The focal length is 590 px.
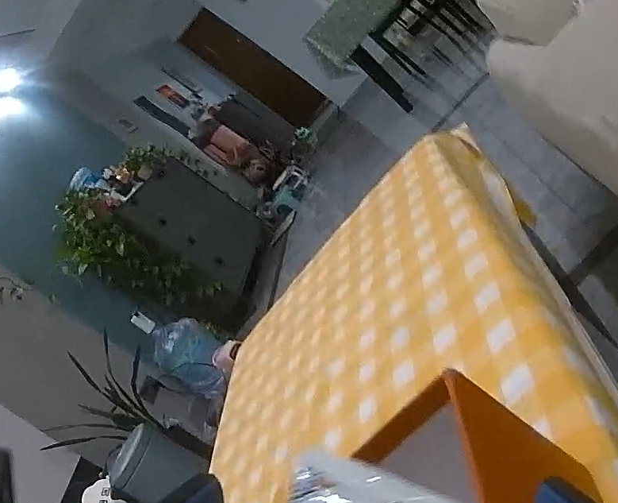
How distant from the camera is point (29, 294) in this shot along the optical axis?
106.39 inches

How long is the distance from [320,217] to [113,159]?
1.727 meters

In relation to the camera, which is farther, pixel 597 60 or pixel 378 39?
pixel 378 39

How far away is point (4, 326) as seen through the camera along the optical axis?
245.5 centimetres

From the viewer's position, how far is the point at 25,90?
4170 millimetres

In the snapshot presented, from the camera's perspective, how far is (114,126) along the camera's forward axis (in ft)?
15.128

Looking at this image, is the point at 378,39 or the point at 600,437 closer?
the point at 600,437

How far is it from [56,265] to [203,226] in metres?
1.036

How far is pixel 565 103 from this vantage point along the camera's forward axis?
0.727 metres

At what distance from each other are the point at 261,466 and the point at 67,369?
209.2cm

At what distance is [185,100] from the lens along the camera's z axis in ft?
17.457

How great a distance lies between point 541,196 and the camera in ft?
4.707

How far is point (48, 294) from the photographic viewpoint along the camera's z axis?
2.783 metres

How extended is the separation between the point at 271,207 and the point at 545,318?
4167mm

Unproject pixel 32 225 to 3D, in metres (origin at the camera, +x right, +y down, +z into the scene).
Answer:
(-1.551, -0.191, 3.097)

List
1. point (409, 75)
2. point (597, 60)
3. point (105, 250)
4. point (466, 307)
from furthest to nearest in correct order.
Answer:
point (409, 75)
point (105, 250)
point (597, 60)
point (466, 307)

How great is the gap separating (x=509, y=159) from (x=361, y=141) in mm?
2226

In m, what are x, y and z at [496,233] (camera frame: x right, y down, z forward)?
(0.191, -0.022, 0.594)

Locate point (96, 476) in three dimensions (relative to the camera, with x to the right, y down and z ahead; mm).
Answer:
(-883, 868, 2185)

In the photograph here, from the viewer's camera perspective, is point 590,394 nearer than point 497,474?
No

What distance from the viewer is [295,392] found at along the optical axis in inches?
29.81

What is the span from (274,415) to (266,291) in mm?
2655

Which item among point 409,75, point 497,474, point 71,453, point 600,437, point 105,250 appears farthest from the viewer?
point 409,75
